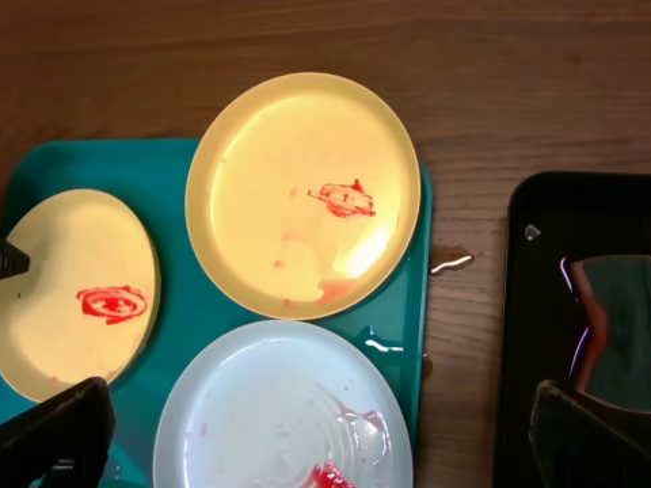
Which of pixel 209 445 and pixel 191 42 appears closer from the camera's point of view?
pixel 209 445

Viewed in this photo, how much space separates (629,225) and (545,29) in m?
0.161

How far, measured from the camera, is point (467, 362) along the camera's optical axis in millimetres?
304

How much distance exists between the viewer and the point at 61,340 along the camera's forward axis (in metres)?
0.393

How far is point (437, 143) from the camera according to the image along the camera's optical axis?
1.113 feet

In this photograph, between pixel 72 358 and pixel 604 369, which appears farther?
pixel 72 358

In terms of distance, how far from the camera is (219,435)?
0.326m

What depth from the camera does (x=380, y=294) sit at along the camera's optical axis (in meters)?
0.326

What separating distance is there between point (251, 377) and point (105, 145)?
25.9 cm

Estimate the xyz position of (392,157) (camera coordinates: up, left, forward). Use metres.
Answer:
(0.063, -0.049, 0.322)

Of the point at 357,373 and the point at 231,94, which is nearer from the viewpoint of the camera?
the point at 357,373

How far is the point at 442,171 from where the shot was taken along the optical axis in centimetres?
33.4

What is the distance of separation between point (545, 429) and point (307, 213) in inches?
10.60

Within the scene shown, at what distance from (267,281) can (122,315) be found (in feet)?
0.457

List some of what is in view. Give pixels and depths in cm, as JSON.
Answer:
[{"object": "sponge", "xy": [623, 332], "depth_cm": 27.8}]

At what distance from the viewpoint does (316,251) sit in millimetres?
340

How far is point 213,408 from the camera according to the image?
1.082ft

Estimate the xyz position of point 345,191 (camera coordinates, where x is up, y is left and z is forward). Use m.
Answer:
(0.040, -0.015, 0.336)
